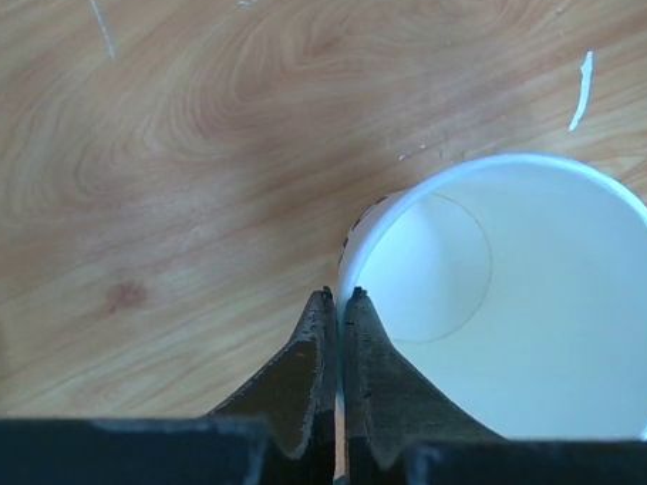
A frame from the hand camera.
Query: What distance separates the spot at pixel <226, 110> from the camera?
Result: 9.6 inches
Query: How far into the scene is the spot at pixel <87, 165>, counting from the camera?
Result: 9.6 inches
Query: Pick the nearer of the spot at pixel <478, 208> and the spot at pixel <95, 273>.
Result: the spot at pixel <478, 208>
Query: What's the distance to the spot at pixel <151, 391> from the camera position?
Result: 10.3 inches
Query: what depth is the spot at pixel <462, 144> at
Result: 10.1 inches
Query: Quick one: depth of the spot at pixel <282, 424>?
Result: 3.0 inches
